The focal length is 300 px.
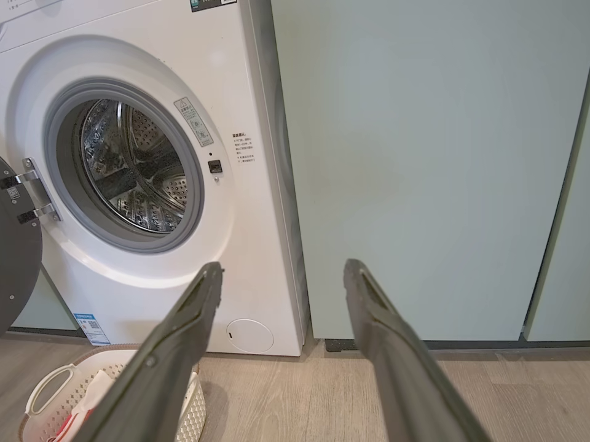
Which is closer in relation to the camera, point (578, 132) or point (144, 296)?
point (578, 132)

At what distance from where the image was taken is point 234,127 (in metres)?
0.47

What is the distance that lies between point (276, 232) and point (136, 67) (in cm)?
35.7

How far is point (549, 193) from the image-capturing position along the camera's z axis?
18.41 inches

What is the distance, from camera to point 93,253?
652 millimetres

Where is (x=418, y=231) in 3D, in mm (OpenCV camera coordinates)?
(210, 20, 518)

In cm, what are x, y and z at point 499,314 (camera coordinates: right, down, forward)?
(38.8, 17.7, 57.5)

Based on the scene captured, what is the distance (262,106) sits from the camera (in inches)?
17.85

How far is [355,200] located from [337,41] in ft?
0.78

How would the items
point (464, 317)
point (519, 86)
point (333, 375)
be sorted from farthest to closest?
point (333, 375), point (464, 317), point (519, 86)

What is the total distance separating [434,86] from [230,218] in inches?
15.25

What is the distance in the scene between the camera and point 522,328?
23.23 inches

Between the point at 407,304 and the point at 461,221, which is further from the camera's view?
the point at 407,304

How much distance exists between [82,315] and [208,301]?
0.87 meters

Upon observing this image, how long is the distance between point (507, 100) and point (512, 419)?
0.55 meters

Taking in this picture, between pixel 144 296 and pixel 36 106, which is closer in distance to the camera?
pixel 36 106

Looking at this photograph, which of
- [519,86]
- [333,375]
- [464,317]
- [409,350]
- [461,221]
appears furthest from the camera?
[333,375]

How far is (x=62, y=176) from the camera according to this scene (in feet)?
1.90

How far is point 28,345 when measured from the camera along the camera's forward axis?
34.40 inches

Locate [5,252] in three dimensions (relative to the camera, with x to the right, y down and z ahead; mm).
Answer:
(-544, 58, 519)

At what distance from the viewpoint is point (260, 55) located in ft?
1.41

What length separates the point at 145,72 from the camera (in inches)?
18.17

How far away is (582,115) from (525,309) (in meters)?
0.35
